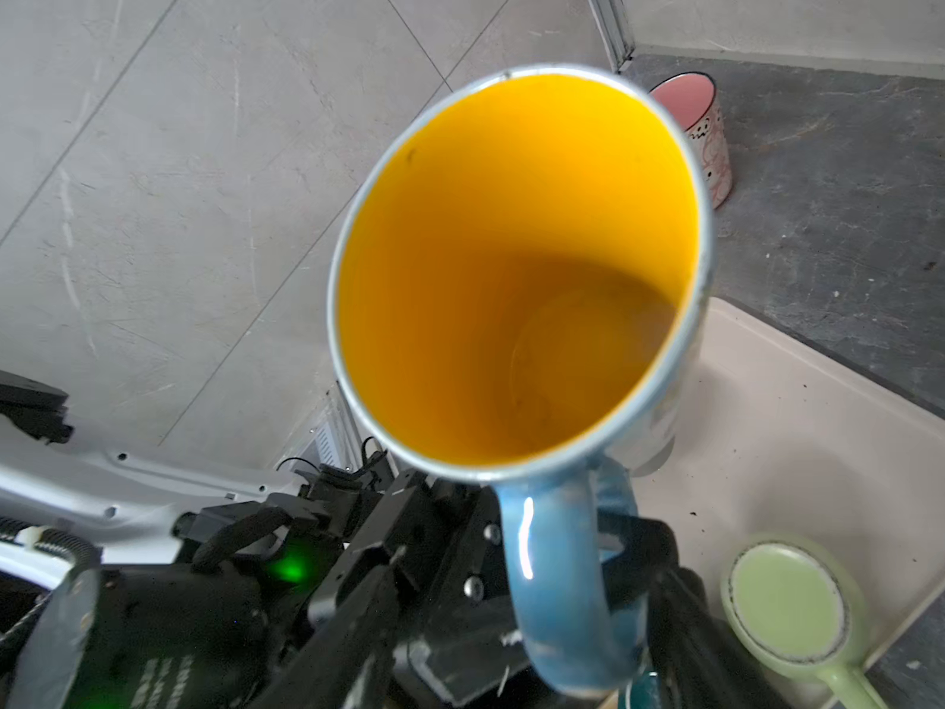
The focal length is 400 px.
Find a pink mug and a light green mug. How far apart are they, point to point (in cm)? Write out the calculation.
Pink mug: at (687, 93), depth ~ 41.0 cm
Light green mug: at (790, 596), depth ~ 22.3 cm
Offset across the image ~ 37.9 cm
Depth offset = 41.0 - 22.3 = 18.7 cm
Distance = sqrt(offset across the image**2 + depth offset**2) = sqrt(37.9**2 + 18.7**2) = 42.3 cm
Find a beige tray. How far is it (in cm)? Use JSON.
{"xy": [810, 454], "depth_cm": 32.6}
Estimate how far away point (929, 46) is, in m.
0.41
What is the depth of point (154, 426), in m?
0.63
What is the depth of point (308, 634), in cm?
16.4
